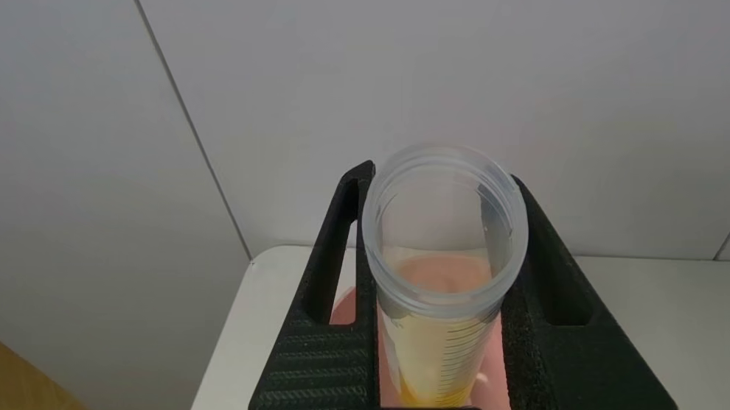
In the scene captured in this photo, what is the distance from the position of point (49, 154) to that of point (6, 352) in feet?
4.146

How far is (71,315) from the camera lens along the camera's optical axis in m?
0.591

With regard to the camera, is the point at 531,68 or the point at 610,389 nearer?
the point at 610,389

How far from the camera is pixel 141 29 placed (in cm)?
29.5

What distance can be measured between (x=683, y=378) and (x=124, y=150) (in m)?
0.437

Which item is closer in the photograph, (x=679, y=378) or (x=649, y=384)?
(x=649, y=384)

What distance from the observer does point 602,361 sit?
0.226 ft

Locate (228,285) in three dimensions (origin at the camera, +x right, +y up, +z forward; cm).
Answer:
(-14.0, -8.3, 50.0)

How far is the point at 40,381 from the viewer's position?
124.6cm

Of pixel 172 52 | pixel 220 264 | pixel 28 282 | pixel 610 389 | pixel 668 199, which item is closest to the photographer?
pixel 610 389

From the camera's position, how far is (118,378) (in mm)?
729

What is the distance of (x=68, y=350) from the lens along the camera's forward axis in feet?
2.192

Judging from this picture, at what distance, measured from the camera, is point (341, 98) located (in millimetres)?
312

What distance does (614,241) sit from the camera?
37.3cm

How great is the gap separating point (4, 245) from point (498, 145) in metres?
0.488

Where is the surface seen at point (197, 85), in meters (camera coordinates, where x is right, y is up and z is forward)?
(-0.111, 0.080, 0.320)

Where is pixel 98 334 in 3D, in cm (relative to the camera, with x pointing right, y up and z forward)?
(-33.8, -16.5, 62.2)

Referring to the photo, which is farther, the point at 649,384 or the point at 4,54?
the point at 4,54

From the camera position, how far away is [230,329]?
39.1 cm

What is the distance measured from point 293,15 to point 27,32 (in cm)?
17.3

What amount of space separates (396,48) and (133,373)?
64.7cm

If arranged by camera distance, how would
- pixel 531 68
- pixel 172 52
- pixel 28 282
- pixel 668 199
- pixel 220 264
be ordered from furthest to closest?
pixel 28 282
pixel 220 264
pixel 668 199
pixel 172 52
pixel 531 68

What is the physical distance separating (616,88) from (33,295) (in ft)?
2.059
